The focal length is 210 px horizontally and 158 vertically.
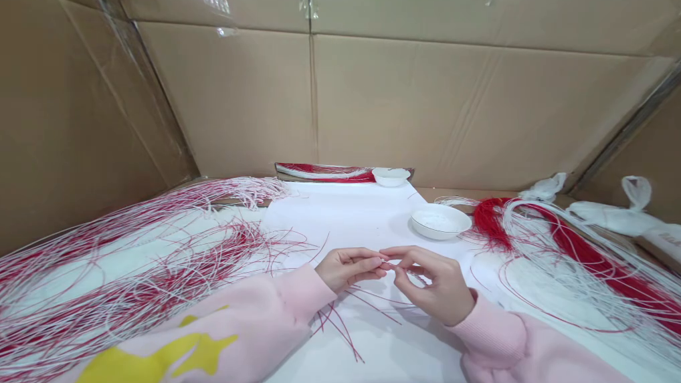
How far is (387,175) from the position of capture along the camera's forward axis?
0.64 metres

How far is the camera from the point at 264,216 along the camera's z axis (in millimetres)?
472

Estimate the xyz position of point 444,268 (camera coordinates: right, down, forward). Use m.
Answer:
(0.106, 0.104, 0.201)

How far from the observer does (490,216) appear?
47.0 centimetres

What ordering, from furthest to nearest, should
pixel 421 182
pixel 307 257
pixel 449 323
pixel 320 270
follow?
pixel 421 182 > pixel 307 257 > pixel 320 270 > pixel 449 323

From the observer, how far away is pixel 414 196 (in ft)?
1.88

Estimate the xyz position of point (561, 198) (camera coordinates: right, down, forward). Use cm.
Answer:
(72.1, 3.2, 63.3)

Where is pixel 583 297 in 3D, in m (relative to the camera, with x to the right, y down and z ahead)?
(0.355, 0.206, 0.272)

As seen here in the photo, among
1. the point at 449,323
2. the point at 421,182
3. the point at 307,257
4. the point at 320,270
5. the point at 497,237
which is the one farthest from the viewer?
the point at 421,182

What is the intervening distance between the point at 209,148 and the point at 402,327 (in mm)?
692

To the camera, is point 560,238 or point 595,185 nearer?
point 560,238

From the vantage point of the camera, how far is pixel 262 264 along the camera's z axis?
332mm

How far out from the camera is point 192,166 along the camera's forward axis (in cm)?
65.1

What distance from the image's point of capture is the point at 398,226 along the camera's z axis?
44.4 centimetres

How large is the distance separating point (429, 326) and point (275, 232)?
313 millimetres

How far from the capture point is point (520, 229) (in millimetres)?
430

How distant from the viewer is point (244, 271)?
0.32 metres

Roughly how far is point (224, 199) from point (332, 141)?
13.09 inches

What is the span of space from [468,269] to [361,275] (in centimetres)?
19.8

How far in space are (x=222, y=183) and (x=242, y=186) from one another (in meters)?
0.06

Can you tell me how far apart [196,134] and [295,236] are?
1.572 ft

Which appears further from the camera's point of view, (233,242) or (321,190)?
(321,190)

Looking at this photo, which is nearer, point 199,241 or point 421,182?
point 199,241
